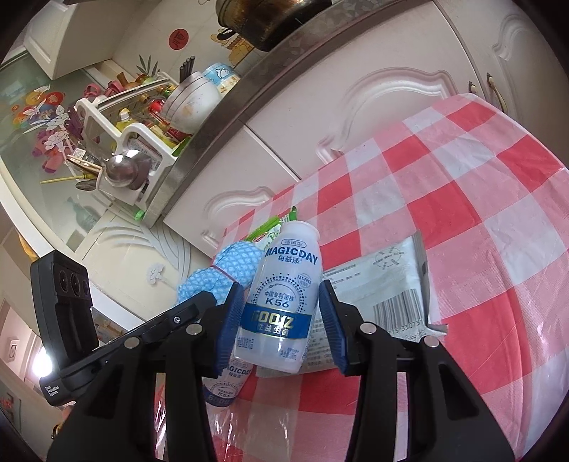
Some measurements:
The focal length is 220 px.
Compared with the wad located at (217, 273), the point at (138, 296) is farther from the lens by 34 centimeters.
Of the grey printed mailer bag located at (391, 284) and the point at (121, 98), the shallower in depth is the grey printed mailer bag located at (391, 284).
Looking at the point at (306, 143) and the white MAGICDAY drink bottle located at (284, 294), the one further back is the point at (306, 143).
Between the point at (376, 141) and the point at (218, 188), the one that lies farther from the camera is the point at (218, 188).
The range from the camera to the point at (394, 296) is 13 centimeters.
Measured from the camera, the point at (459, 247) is 12 centimeters away.
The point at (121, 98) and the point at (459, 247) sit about 77 centimeters from each other.
